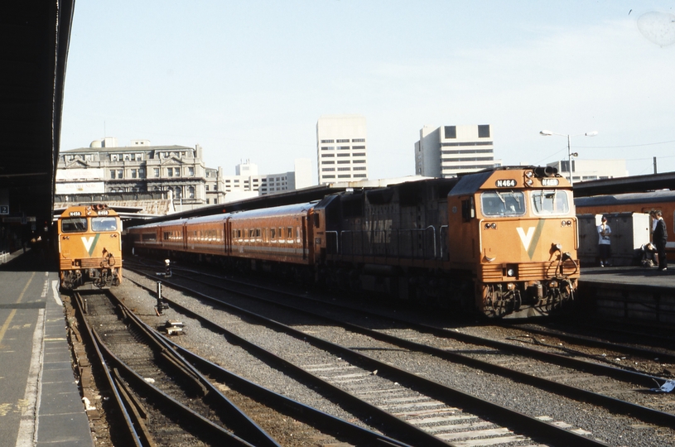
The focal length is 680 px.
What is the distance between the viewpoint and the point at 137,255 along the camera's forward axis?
72.7 m

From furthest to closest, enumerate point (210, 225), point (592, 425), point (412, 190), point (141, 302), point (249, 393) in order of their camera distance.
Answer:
point (210, 225) > point (141, 302) > point (412, 190) > point (249, 393) > point (592, 425)

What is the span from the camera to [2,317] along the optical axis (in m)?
15.7

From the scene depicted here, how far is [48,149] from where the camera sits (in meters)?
21.9

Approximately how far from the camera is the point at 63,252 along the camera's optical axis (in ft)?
79.5

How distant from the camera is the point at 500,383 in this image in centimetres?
929

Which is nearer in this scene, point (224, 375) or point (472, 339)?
point (224, 375)

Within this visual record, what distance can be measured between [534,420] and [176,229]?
4518cm

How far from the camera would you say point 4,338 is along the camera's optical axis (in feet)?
41.5

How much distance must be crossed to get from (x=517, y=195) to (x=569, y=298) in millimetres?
2400

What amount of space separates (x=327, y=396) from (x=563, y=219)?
776 cm

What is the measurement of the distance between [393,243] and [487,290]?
4.92 m

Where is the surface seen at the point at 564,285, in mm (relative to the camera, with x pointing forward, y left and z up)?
(14164, -4736, -1305)

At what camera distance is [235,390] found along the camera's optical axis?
385 inches

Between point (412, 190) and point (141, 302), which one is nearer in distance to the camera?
point (412, 190)

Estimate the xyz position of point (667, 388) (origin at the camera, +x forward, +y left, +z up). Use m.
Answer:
(8.48, -4.12, -2.07)

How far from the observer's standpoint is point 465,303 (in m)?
15.0

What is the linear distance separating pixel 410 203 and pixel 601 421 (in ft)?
35.2

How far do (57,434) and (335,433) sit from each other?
283 cm

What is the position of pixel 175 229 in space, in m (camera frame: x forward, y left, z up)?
(50.72, 12.13, -0.46)

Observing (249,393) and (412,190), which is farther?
(412,190)

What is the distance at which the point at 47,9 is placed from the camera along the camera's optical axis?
9391 mm

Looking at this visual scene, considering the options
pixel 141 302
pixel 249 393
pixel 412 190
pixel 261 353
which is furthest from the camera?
pixel 141 302
